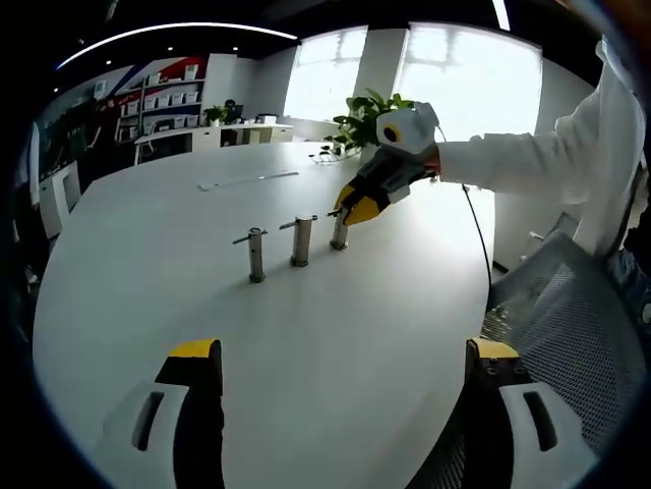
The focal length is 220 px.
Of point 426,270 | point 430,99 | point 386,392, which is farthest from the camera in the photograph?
point 430,99

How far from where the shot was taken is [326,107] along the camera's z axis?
3.038 meters

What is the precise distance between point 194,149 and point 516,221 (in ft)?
12.783

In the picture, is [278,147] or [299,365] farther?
[278,147]

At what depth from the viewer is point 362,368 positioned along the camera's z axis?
17.0 centimetres

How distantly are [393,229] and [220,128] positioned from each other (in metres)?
2.917

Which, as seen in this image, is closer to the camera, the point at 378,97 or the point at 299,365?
the point at 299,365

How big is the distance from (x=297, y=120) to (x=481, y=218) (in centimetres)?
385.2

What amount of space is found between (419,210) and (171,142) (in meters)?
4.057

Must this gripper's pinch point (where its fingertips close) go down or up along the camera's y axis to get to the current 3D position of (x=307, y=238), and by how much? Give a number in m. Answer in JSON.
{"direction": "up", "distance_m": 0.070}

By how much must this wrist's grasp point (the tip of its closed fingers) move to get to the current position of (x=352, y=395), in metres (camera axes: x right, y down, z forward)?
(0.008, 0.061, 0.031)

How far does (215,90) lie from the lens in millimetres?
3392

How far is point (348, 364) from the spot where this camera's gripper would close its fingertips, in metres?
0.071

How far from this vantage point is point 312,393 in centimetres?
14.3

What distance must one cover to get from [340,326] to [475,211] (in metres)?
0.769

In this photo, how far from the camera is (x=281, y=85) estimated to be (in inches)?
136.61

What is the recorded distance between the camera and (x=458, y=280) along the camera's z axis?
307 mm

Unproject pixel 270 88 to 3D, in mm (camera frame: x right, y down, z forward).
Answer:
(-1547, -3608, 3682)

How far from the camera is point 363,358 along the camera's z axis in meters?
0.179

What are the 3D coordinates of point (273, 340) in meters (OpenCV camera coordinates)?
(-0.059, 0.083, 0.176)

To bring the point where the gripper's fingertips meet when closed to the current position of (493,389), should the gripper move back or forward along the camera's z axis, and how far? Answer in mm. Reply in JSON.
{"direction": "back", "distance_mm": 62}

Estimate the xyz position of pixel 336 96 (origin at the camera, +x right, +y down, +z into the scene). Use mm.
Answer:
(-42, -2439, 2835)

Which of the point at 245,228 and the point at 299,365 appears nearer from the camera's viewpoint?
the point at 299,365

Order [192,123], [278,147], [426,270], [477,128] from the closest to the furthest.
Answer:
[426,270]
[278,147]
[477,128]
[192,123]

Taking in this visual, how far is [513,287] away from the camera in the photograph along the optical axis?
26.0cm

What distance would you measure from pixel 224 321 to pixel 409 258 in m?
0.279

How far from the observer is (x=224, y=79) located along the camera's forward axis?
3.391 metres
